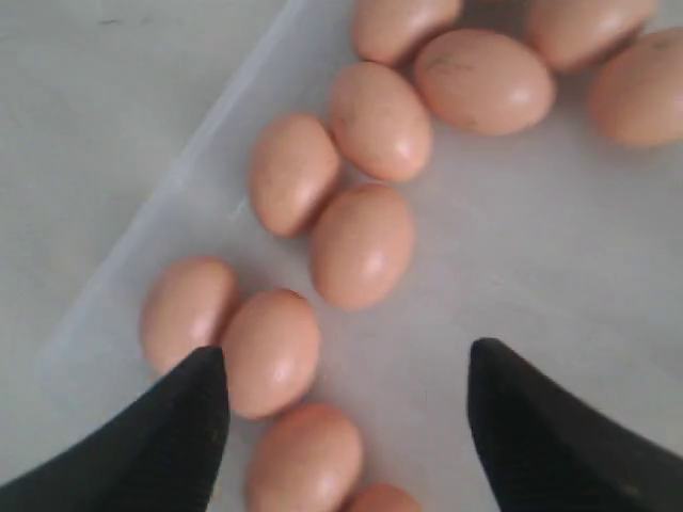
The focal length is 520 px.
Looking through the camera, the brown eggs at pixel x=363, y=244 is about 8.5 inches away.
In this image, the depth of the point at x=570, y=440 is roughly 3.0 inches.
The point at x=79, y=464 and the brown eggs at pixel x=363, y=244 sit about 6.0 inches from each other.
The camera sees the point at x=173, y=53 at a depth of 12.1 inches.
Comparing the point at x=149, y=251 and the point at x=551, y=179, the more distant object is the point at x=149, y=251.
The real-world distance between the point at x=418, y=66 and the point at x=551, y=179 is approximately 3.2 inches.
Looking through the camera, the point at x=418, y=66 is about 9.1 inches away.
